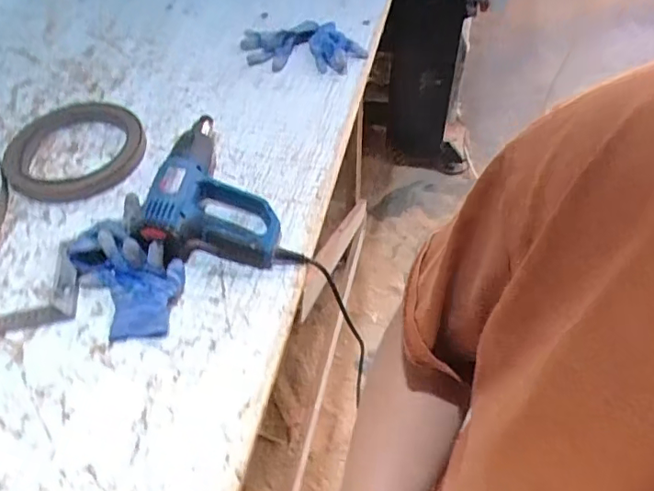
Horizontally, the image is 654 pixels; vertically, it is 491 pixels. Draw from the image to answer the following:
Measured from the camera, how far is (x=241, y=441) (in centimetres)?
58.2

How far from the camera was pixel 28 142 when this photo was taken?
0.884 m

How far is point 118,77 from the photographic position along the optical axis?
98.4 cm

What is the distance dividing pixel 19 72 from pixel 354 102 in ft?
2.166

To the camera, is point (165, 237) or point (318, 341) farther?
point (318, 341)

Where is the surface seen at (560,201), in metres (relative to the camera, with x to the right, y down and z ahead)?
(0.100, -0.019, 0.229)

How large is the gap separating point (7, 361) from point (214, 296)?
25.7 cm

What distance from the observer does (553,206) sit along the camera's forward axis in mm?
235

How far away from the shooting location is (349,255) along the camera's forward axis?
1.326 metres

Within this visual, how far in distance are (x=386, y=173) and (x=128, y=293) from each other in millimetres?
914

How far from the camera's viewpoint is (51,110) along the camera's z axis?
947 mm

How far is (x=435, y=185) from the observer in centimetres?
147.4

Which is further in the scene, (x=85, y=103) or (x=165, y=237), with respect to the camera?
(x=85, y=103)

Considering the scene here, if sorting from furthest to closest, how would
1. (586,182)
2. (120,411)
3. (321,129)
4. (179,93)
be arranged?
(179,93)
(321,129)
(120,411)
(586,182)

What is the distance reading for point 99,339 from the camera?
66.5 centimetres

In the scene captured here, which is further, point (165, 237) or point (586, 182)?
point (165, 237)

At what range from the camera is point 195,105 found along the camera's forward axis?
915mm

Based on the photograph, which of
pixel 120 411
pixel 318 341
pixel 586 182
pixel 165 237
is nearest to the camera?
pixel 586 182

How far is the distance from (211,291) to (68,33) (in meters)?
0.737

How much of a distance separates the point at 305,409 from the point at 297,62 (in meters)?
0.758

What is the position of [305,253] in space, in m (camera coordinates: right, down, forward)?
(-0.029, 0.011, 0.726)

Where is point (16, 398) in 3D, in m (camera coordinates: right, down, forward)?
(-0.361, 0.178, 0.625)

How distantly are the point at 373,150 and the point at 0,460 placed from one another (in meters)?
1.104
